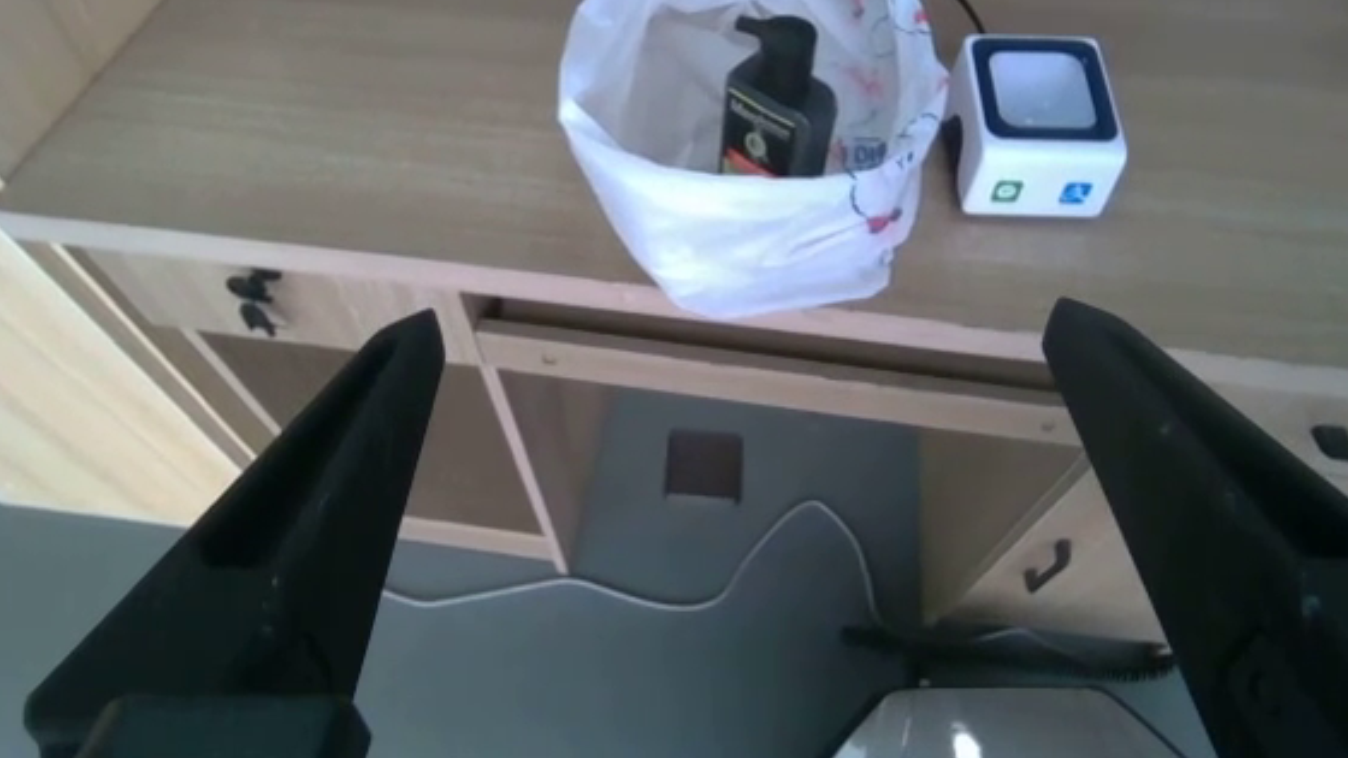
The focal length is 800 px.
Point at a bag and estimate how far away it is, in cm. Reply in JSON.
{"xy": [754, 244], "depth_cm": 42.3}
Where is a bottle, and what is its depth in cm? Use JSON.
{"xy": [781, 107], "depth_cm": 45.0}
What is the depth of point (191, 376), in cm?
75.4
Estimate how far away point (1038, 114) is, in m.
0.506
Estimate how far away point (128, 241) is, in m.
0.536
